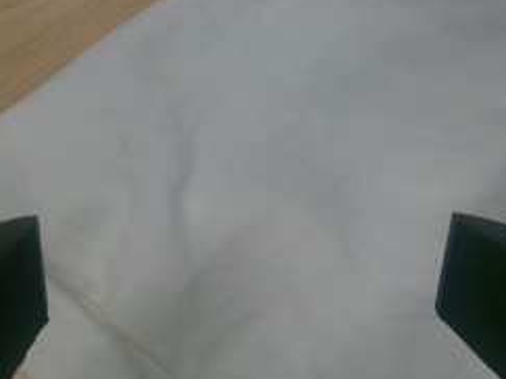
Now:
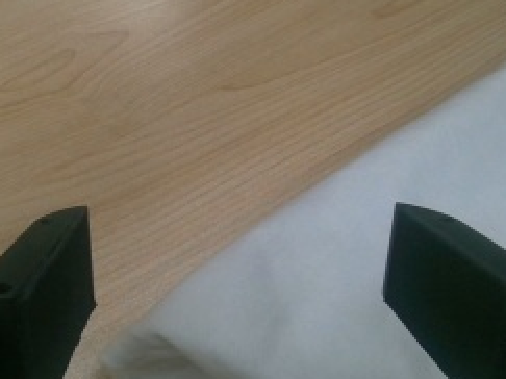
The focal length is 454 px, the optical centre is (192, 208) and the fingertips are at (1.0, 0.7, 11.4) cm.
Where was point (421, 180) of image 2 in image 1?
[154, 47]
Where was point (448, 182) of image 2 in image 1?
[181, 45]
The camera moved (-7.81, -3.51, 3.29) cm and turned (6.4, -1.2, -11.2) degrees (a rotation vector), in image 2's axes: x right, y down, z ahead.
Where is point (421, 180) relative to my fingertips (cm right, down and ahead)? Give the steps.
In image 1: (154, 47)
Lens distortion: small
Corrected for the turn = (154, 47) rotated by (-6.4, 1.2, 11.2) degrees = (191, 99)
Parallax in x = 191 - 421 = -230 px
Pixels from centre = 191 - 192 = -1 px
Depth = (focal length * move right - pixels from centre * move ahead) / parallax = (454 * (-7.81) - (-1) * 3.29) / (-230) = (-3545.74 - (-3.29)) / (-230) = -3542.45 / (-230) = 15.4 cm
Right of the camera = (x - centre x) * depth / focal length = (421 - 192) * 15.4 / 454 = 7.8 cm
Down from the camera = (y - centre y) * depth / focal length = (180 - 208) * 15.4 / 454 = -0.9 cm
Offset = (right, down, depth) - fingertips = (7.8, -0.9, 15.4) - (1.0, 0.7, 11.4) = (6.8, -1.6, 4.0) cm
Is that point where the fingertips would close? no
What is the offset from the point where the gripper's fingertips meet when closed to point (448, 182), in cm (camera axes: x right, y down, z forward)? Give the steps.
In image 1: (181, 45)
Lens distortion: small
Corrected for the turn = (181, 45) rotated by (-6.4, 1.2, 11.2) degrees = (217, 102)
Parallax in x = 217 - 448 = -231 px
Pixels from centre = 217 - 192 = 25 px
Depth = (focal length * move right - pixels from centre * move ahead) / parallax = (454 * (-7.81) - 25 * 3.29) / (-231) = (-3545.74 - 82.25) / (-231) = -3627.99 / (-231) = 15.7 cm
Right of the camera = (x - centre x) * depth / focal length = (448 - 192) * 15.7 / 454 = 8.9 cm
Down from the camera = (y - centre y) * depth / focal length = (182 - 208) * 15.7 / 454 = -0.9 cm
Offset = (right, down, depth) - fingertips = (8.9, -0.9, 15.7) - (1.0, 0.7, 11.4) = (7.9, -1.6, 4.3) cm
Is that point where the fingertips would close? no
